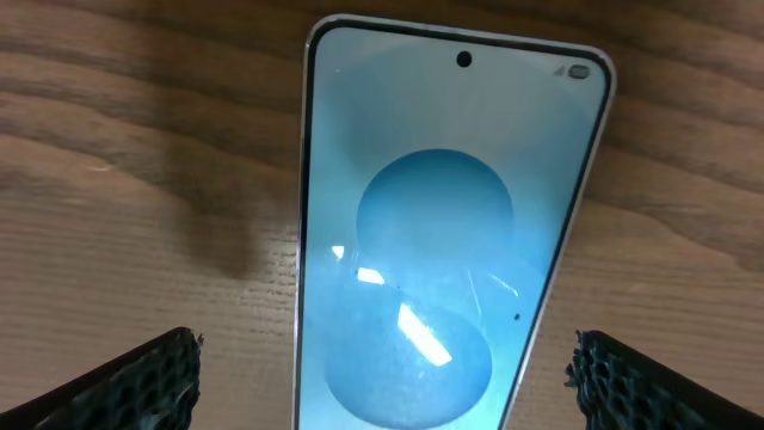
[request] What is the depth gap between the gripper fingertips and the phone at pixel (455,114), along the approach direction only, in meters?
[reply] 0.021
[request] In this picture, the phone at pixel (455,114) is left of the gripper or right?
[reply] right
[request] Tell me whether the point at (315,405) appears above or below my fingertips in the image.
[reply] below
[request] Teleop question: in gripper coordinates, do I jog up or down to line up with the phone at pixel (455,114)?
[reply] up
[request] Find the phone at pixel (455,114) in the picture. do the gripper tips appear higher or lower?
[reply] lower
